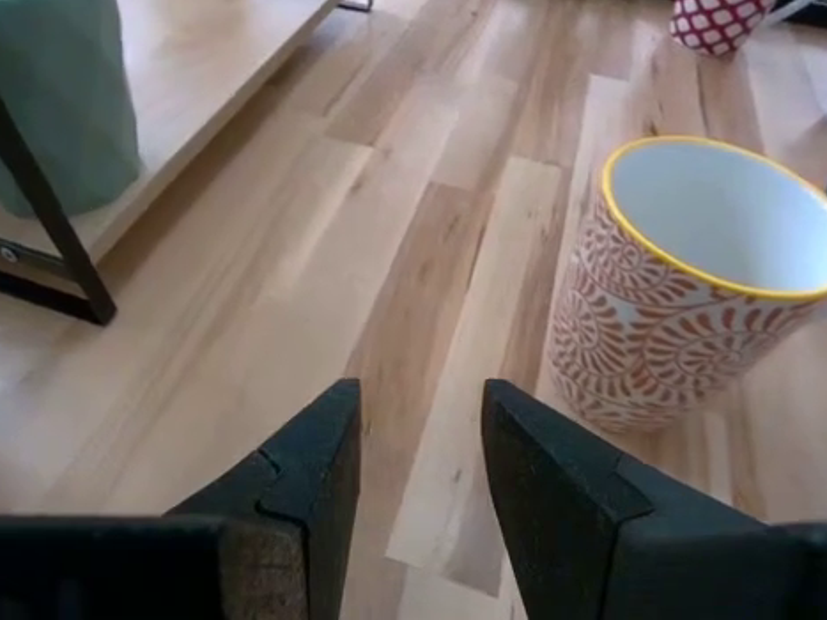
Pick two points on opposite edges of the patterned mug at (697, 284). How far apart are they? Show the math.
True size ≈ 8.9 cm
Edge pixels: (612, 156), (751, 364)
Apparent size = √((751 − 612)² + (364 − 156)²) = 250 px
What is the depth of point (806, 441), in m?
0.261
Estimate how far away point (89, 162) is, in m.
0.252
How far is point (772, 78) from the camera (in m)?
0.493
